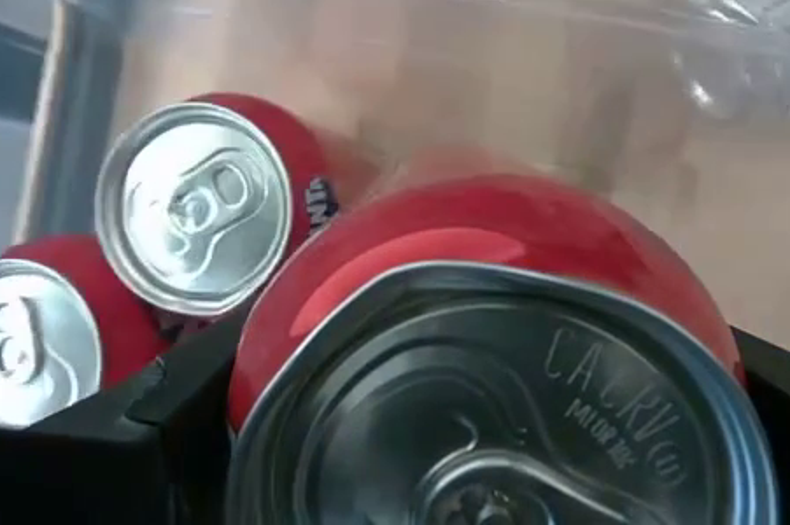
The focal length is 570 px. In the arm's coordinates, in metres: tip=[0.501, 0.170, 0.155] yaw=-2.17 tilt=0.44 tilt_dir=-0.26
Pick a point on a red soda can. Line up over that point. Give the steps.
Red soda can: pixel (480, 368)
Spot straight below the gripper: (465, 314)
Offset right in the picture ≈ 0.005 m
Offset up in the picture ≈ -0.002 m
Picture right, in the arm's axes = (cos(yaw), sin(yaw)) = (cos(-2.17), sin(-2.17)) = (-0.564, -0.826)
Picture up, in the arm's axes = (-sin(yaw), cos(yaw)) = (0.826, -0.564)
Move = offset right × picture right + offset up × picture up = 0.005 × (-0.564, -0.826) + (-0.002) × (0.826, -0.564) = (-0.004, -0.003) m
Goal = tip + move = (0.501, 0.170) + (-0.004, -0.003) = (0.497, 0.167) m
Distance to move = √((-0.004)² + (-0.003)²) = 0.005 m
Already lined up (within 0.02 m)? 0.005 < 0.02, so yes
